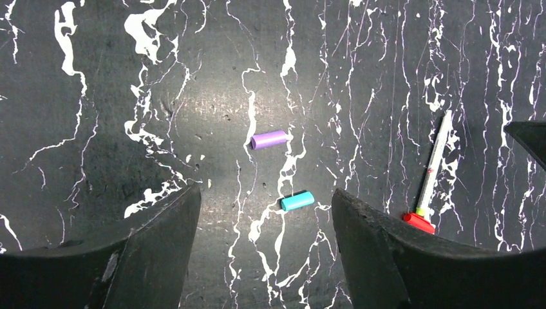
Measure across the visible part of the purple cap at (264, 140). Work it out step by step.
True size: about 3.3 cm
Endpoints: (252, 143), (286, 136)
Apparent size = sqrt((286 - 252)^2 + (143 - 136)^2) = 35 px
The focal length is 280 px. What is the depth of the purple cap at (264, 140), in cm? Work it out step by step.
Distance = focal length * true size / apparent size = 280 * 3.3 / 35 = 26.4 cm
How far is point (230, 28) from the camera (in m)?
0.239
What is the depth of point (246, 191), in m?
0.256
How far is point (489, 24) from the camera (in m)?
0.343
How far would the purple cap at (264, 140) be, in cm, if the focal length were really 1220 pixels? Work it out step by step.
Distance = focal length * true size / apparent size = 1220 * 3.3 / 35 = 115.0 cm
